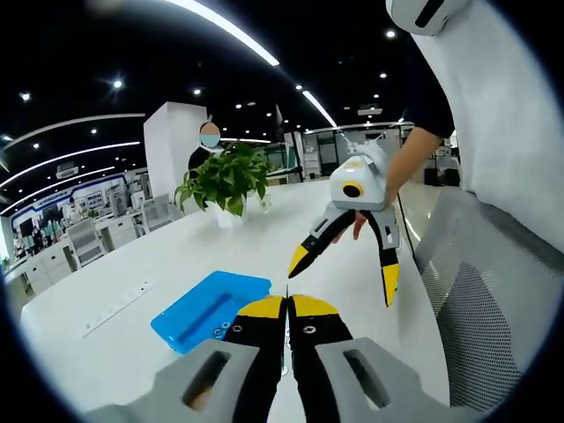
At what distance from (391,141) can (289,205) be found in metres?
5.678

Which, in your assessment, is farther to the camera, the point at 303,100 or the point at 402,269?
the point at 303,100

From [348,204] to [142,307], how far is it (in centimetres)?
45.0

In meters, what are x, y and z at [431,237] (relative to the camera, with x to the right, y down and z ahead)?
(0.298, 0.052, 0.291)

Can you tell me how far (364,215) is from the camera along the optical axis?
0.820ft

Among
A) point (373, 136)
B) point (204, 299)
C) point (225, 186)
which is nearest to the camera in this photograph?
point (204, 299)

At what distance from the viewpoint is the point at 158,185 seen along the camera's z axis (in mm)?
3006

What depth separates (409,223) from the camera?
246.9 cm

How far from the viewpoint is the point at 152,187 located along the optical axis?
3.115 meters

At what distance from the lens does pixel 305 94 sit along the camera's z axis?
3730 millimetres

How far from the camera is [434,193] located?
361.6 centimetres

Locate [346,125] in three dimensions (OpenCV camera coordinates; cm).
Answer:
(205.3, -290.0, 553.2)

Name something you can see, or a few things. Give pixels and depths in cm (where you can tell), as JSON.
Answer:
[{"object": "potted plant", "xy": [225, 181]}, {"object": "white power strip", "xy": [115, 308]}, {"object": "blue container", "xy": [198, 308], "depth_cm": 25.8}]

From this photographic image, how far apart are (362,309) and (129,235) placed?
2759mm

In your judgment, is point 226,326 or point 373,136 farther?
point 373,136

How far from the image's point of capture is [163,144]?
2.700 meters

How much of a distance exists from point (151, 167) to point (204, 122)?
148.4 cm

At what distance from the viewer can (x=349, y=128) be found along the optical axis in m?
5.374
